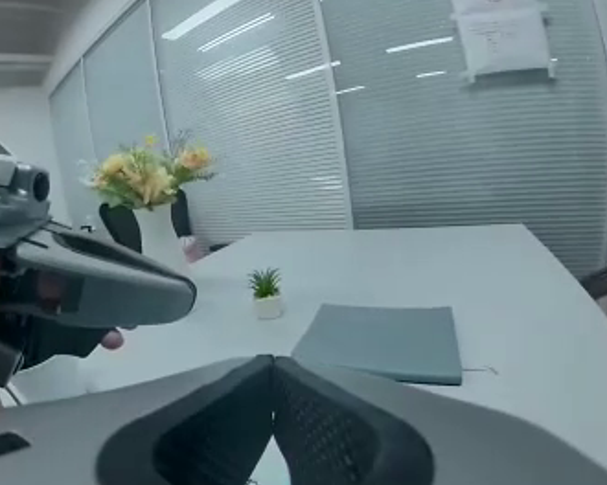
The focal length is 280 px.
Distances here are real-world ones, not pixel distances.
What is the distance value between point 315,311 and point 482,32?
1.106m

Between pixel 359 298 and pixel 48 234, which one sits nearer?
pixel 48 234

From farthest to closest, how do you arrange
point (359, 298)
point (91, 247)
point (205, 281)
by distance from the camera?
point (205, 281) > point (359, 298) > point (91, 247)

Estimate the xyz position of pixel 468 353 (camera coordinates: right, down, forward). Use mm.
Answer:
(217, 149, 335)

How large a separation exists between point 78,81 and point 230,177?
6.193 feet

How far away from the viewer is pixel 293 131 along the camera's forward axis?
117.8 centimetres

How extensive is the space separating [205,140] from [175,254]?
1054 mm

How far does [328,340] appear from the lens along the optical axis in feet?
1.308

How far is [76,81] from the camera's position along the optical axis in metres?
1.728

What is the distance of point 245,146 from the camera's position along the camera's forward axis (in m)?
1.297

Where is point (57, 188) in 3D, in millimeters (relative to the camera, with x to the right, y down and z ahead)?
(-2622, -527, 2313)

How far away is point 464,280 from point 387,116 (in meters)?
0.755

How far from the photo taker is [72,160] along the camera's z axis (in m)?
2.078

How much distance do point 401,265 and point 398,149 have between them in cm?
60.3

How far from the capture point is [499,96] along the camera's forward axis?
32.36 inches

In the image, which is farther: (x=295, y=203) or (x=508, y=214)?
(x=295, y=203)

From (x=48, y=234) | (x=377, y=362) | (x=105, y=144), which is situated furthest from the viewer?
(x=105, y=144)

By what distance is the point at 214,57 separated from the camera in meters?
1.194

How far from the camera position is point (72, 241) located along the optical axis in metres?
0.144

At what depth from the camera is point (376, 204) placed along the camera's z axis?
1152 millimetres

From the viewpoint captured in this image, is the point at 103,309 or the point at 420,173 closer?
the point at 103,309

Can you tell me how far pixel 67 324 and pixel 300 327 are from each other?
1.256ft

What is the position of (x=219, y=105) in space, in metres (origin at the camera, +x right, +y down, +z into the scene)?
(-0.423, -0.695, 1.274)
